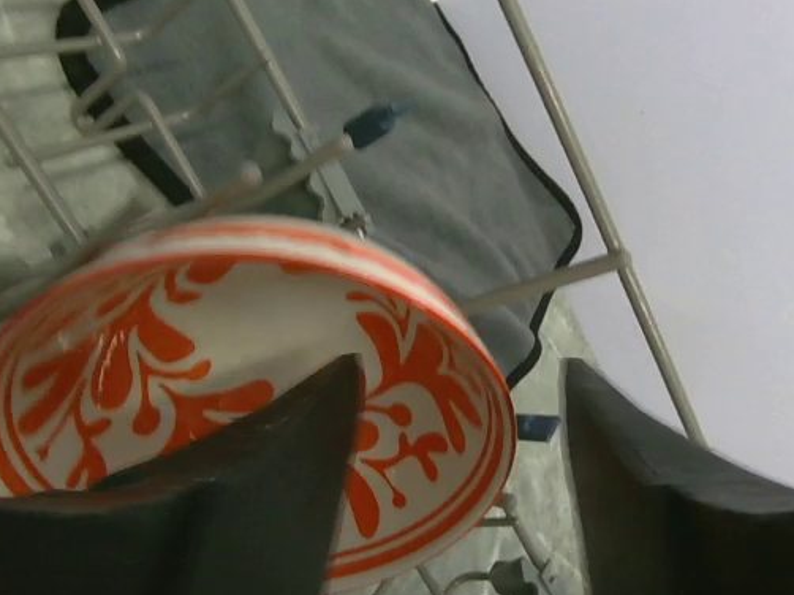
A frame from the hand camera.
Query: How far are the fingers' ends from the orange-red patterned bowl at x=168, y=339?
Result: 78 mm
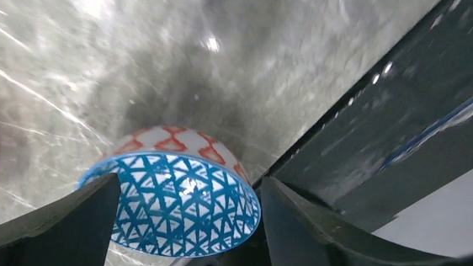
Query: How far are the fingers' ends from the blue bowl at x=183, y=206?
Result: 123 mm
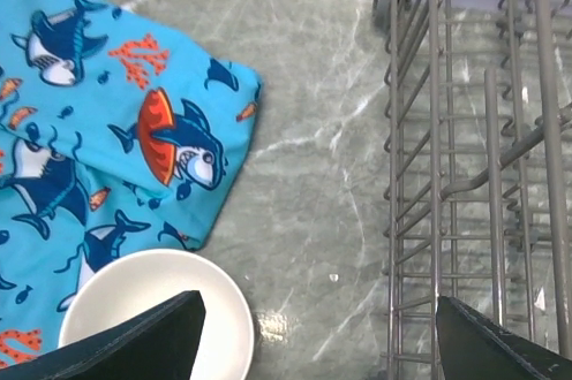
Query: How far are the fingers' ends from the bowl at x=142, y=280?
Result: 198 mm
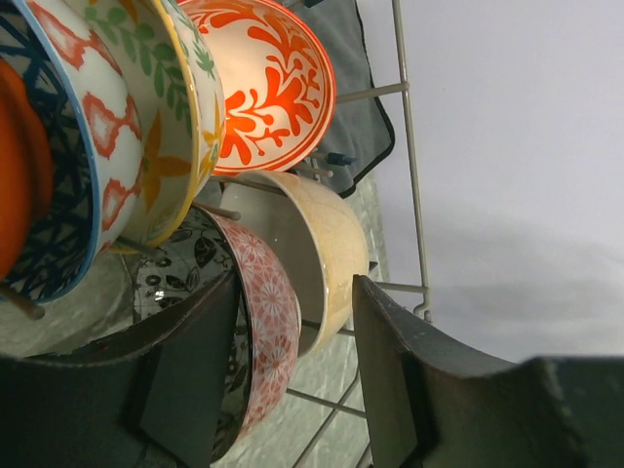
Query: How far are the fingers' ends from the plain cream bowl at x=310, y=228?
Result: 45 mm
